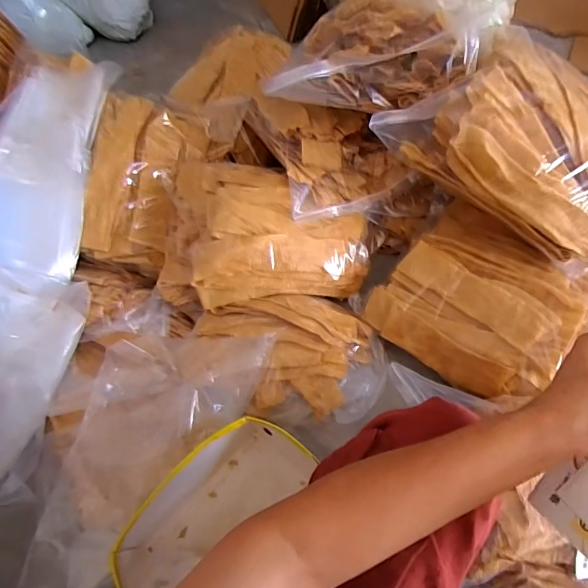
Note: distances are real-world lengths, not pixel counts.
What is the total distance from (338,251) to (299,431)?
373 mm

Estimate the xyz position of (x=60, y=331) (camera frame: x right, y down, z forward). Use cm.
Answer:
(-43.9, 7.9, 84.1)

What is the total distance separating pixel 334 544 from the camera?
280mm

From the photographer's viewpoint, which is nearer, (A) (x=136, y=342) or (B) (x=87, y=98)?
(A) (x=136, y=342)

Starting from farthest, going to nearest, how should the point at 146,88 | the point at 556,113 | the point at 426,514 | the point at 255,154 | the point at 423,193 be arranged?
the point at 146,88, the point at 255,154, the point at 423,193, the point at 556,113, the point at 426,514

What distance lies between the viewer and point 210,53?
112.1 cm

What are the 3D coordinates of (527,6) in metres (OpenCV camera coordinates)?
(0.866, -1.041, 1.524)

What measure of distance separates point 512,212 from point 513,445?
0.58 meters

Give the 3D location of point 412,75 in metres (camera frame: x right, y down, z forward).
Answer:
(0.229, -0.405, 0.793)

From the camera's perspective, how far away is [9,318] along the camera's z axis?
0.86m

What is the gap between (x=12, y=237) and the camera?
84.3 cm

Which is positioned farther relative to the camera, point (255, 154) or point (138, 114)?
point (255, 154)

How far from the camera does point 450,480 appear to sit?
0.28 meters

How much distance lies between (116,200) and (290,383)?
53.7cm

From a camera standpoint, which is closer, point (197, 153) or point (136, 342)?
point (136, 342)

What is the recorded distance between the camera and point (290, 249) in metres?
0.85

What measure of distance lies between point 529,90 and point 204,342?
75.0 cm

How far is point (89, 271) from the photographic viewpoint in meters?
0.92

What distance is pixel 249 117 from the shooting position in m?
1.02

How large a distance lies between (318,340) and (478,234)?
39.9 cm

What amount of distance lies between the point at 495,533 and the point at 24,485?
2.656 ft

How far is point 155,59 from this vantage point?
1435 mm

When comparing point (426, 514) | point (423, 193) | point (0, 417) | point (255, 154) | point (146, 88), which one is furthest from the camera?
point (146, 88)
